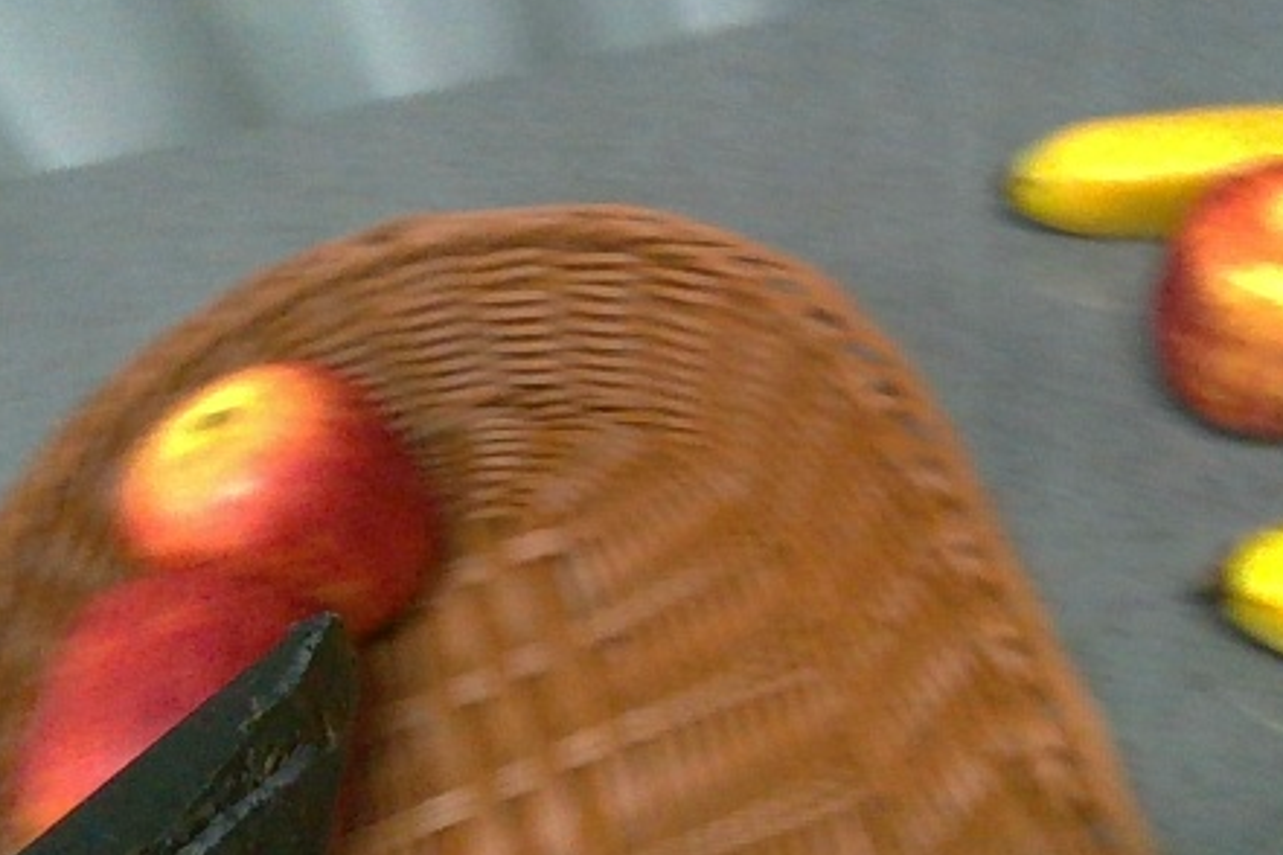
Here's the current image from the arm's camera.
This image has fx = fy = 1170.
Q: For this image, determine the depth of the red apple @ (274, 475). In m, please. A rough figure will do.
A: 0.27 m
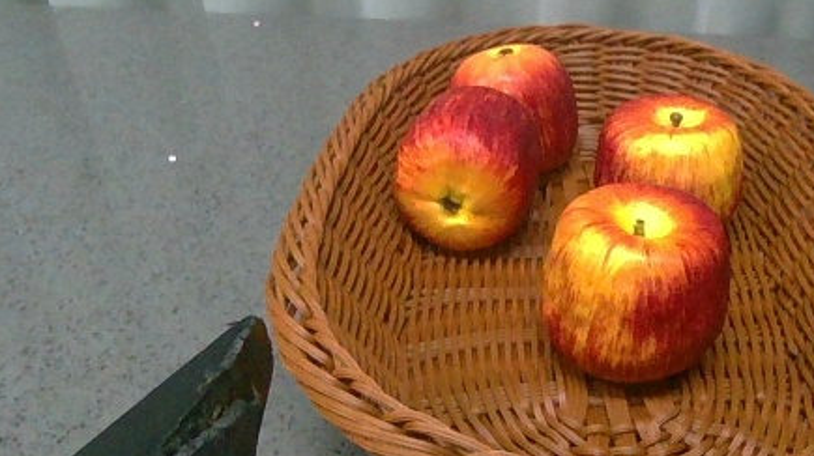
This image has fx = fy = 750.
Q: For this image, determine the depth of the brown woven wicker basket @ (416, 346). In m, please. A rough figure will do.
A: 0.29 m
